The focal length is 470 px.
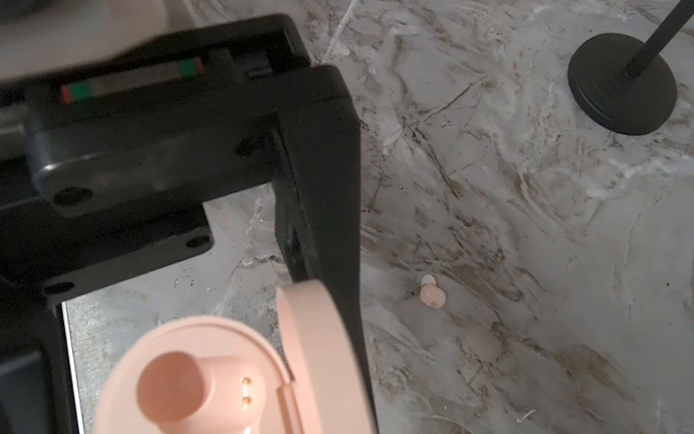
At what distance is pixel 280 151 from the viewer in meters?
0.11

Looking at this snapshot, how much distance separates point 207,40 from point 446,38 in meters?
0.43

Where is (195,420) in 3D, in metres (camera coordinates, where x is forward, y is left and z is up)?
(0.103, 0.032, -0.041)

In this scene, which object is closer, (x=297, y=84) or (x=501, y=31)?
(x=297, y=84)

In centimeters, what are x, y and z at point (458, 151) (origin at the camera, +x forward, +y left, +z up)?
(44.9, -10.8, 5.8)

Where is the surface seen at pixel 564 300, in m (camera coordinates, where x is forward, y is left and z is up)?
(0.398, -0.190, -0.069)

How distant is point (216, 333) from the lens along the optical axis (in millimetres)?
108

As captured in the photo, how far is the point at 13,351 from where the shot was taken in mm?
127

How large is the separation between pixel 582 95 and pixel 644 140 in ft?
0.25

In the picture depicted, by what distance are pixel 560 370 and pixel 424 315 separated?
4.68 inches

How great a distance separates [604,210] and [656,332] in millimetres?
112

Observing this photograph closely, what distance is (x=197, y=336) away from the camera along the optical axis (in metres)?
0.11

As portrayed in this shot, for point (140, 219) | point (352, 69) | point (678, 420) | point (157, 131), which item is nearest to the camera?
point (157, 131)

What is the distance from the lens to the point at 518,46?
506 millimetres

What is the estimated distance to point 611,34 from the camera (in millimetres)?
502

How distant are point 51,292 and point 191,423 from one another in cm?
7.1

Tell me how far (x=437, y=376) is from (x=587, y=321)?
0.465 ft

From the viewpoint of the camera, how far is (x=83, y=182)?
0.345 feet

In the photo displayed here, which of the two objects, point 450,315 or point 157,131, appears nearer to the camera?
point 157,131

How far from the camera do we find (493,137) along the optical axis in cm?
45.9

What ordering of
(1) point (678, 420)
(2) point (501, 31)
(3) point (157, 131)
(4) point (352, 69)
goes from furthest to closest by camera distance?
(2) point (501, 31) → (4) point (352, 69) → (1) point (678, 420) → (3) point (157, 131)

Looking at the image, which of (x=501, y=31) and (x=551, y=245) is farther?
(x=501, y=31)

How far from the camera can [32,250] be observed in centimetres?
13.3
